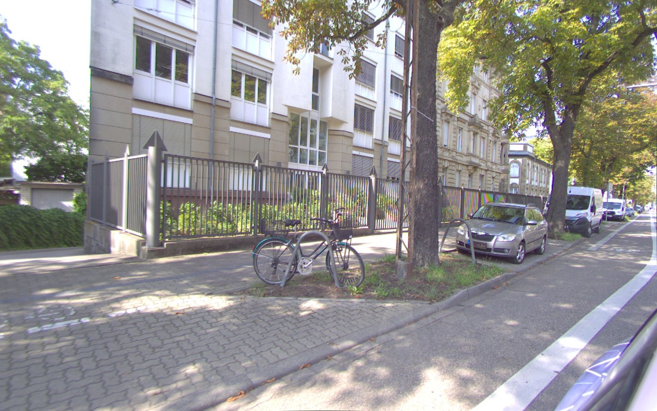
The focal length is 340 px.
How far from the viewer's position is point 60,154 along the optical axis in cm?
2442

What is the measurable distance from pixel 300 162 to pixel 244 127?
24.8 feet

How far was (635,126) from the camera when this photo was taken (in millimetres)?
24795

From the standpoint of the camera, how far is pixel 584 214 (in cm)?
1611

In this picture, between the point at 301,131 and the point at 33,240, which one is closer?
the point at 33,240

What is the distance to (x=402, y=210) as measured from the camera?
230 inches

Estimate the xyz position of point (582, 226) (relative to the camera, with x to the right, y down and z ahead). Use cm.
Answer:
(1216, 113, 1600)

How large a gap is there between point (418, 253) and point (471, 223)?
2.23 meters

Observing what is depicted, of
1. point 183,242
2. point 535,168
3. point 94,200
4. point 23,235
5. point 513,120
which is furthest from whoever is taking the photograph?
point 535,168

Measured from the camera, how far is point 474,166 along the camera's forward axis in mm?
33841

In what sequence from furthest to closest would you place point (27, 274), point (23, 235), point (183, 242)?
point (23, 235)
point (183, 242)
point (27, 274)

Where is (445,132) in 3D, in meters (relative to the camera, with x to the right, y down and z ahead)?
(10.35, -5.65, 28.99)

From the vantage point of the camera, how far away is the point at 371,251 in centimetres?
828

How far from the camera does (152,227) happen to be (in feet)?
22.2

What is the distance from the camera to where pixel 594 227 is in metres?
16.4

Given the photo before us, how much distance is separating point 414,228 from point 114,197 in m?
7.63

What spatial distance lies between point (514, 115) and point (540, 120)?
2333mm

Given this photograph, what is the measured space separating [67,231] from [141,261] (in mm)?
14800

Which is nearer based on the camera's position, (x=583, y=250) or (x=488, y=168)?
(x=583, y=250)

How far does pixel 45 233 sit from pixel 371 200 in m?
14.8

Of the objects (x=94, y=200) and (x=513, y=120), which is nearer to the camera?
(x=94, y=200)

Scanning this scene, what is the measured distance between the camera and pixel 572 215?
16354mm

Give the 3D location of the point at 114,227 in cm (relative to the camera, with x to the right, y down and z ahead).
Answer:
(-548, 64, 885)
